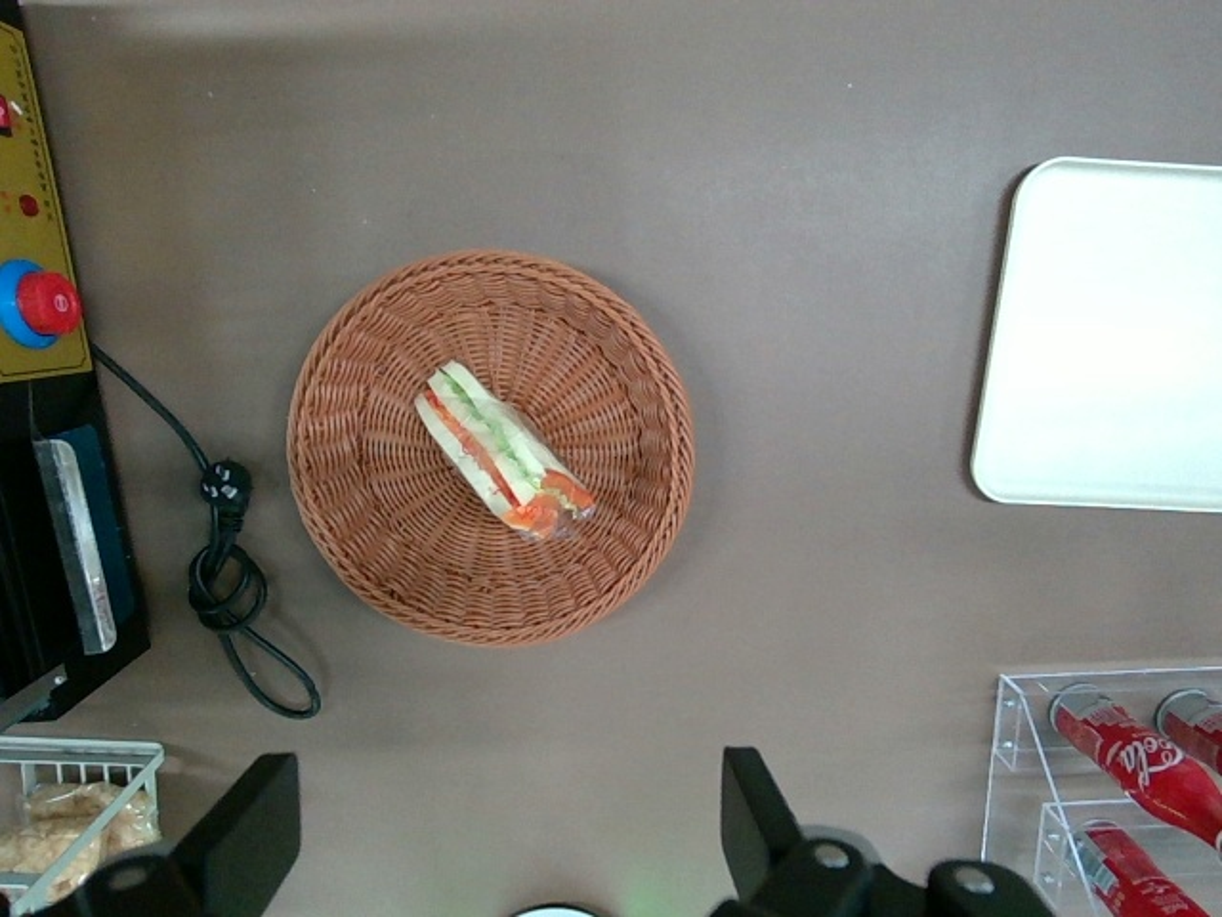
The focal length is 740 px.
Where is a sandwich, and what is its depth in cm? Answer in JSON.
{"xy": [499, 451], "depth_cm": 49.0}
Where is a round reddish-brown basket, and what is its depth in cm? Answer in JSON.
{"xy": [363, 516], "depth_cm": 56.6}
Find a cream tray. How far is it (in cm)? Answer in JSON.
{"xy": [1117, 335], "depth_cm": 58.4}
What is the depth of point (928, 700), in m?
0.641
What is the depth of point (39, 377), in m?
0.496
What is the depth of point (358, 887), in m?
0.663
